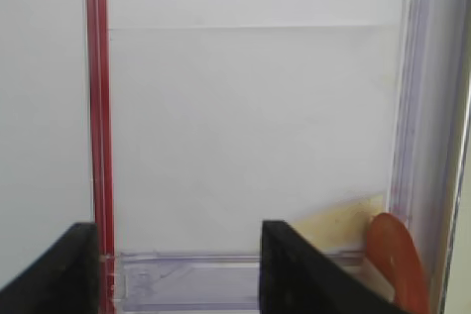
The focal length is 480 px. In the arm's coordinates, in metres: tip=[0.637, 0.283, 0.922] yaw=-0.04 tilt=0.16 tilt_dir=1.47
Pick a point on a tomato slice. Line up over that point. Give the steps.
Tomato slice: at (391, 251)
Spot straight below the gripper: (174, 137)
Error right in the picture ~ 0.106 m
Error up in the picture ~ -0.050 m
Picture right, in the arm's axes = (cos(yaw), sin(yaw)) = (cos(-0.04), sin(-0.04)) = (0.999, -0.040)
Picture up, in the arm's axes = (-sin(yaw), cos(yaw)) = (0.040, 0.999)
Move = error right * picture right + error up * picture up = 0.106 * (0.999, -0.040) + (-0.050) * (0.040, 0.999) = (0.104, -0.054) m
Goal = tip + move = (0.637, 0.283) + (0.104, -0.054) = (0.741, 0.229) m
Length of the move = sqrt(0.104**2 + (-0.054)**2) = 0.117 m
Lined up before the move (within 0.02 m)? 0.117 >= 0.02, so no
